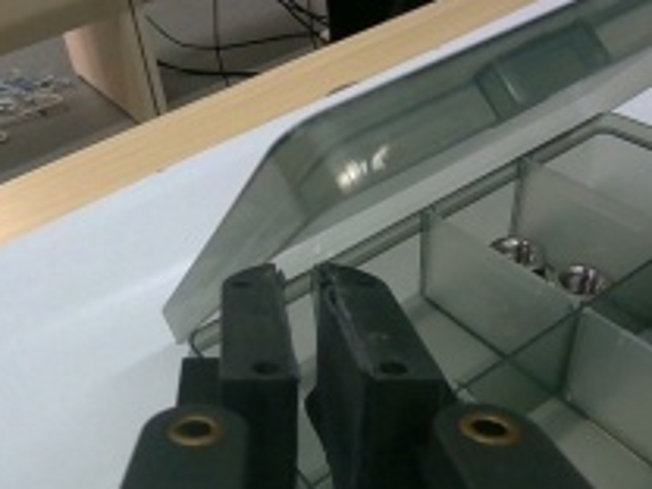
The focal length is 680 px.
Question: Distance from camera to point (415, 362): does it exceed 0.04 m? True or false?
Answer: True

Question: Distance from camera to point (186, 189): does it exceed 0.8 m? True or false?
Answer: False

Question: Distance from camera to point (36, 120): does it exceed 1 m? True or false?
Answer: True

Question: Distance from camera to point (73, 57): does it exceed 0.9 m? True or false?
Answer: True

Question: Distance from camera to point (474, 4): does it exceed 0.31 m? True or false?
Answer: True

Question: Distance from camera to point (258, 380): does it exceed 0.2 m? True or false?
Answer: False

